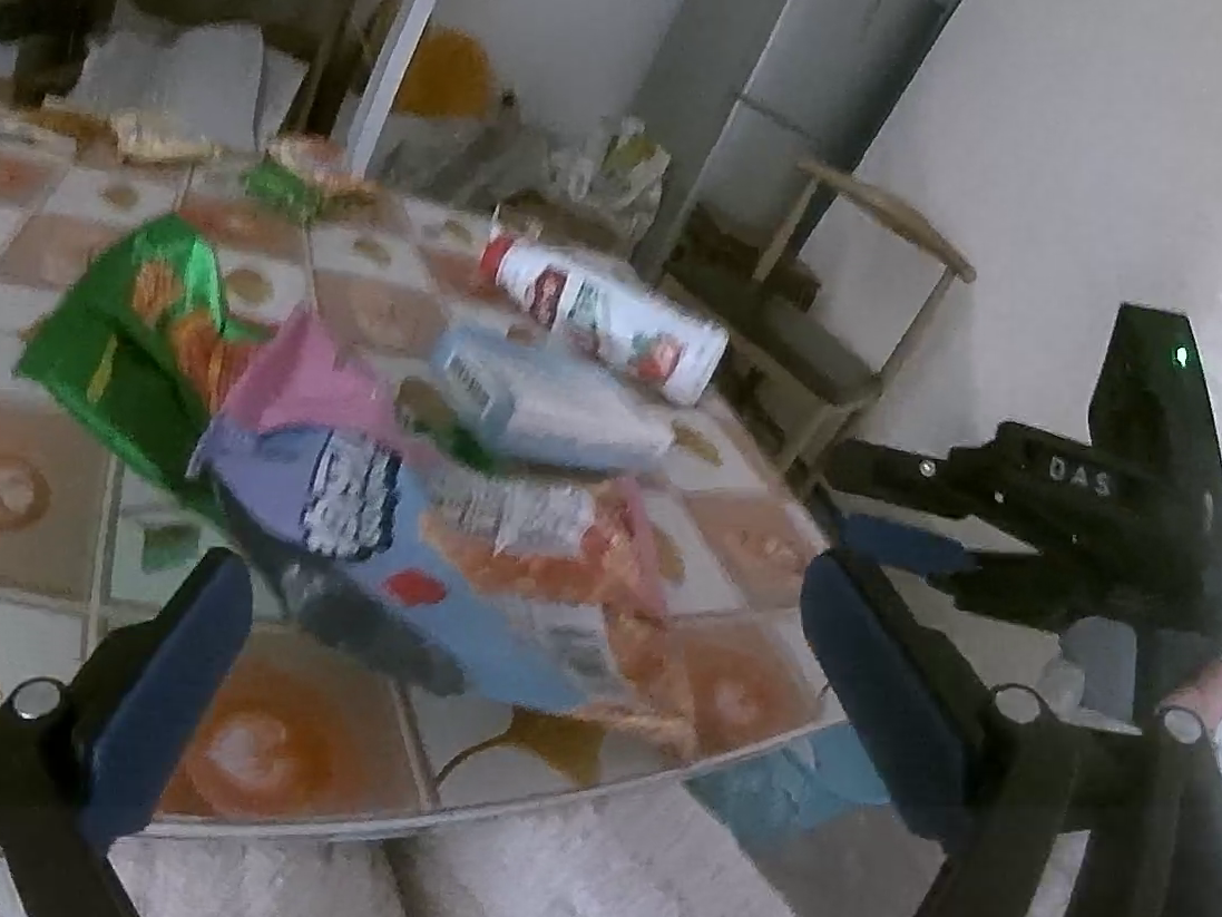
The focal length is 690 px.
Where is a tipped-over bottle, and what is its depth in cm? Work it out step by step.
Position in the image: (608, 313)
Opposite edges: (486, 240), (712, 375)
Apparent size = sqrt((712 - 486)**2 + (375 - 240)**2) = 263 px
True size ~ 20.0 cm
Distance from the camera = focal length * true size / apparent size = 690 * 20.0 / 263 = 52.5 cm
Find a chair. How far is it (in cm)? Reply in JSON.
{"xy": [815, 351], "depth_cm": 113.5}
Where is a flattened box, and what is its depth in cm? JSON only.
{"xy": [550, 401], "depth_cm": 32.2}
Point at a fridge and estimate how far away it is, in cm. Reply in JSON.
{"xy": [798, 23], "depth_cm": 164.2}
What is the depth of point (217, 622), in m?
0.094
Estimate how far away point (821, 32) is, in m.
1.668
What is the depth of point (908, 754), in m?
0.069
